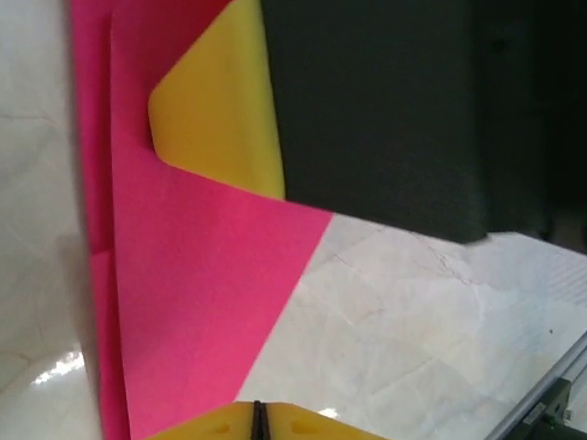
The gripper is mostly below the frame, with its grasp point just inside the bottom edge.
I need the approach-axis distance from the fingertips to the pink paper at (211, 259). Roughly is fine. 2 inches forward.
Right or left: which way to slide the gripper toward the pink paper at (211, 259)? Left, judging by the image.
